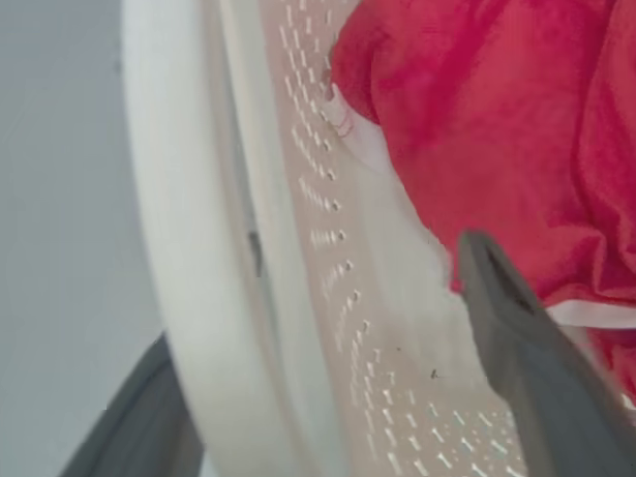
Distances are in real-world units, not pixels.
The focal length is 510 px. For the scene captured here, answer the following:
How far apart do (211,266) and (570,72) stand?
0.572ft

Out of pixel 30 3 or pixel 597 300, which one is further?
pixel 30 3

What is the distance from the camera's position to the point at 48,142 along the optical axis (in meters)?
0.222

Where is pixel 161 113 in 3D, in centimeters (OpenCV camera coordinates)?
(-1.8, -1.5, 5.8)

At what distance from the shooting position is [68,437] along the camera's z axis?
0.761 feet

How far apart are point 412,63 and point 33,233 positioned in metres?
0.176

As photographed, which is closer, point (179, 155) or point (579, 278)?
point (179, 155)

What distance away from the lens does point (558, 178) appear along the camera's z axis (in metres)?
0.181

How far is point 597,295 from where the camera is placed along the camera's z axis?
17.6cm

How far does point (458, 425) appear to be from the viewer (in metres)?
0.181

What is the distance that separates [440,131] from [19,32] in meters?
0.186

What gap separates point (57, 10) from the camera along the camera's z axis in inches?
8.47

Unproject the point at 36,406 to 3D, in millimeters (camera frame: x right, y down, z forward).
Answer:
(-119, 70, 233)

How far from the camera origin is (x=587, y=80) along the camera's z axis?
17.6 cm

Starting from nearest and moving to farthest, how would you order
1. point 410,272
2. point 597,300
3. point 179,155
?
point 179,155 → point 597,300 → point 410,272

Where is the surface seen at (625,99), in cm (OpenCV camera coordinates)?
(10.9, -4.8, 16.2)

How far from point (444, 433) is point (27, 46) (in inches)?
9.01

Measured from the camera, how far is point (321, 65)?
0.189 meters

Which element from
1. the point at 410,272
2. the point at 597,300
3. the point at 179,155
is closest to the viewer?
the point at 179,155

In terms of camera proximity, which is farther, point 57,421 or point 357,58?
point 57,421

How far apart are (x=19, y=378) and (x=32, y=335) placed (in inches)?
0.75

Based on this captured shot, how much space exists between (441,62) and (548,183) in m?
0.063

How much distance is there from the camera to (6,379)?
9.16 inches
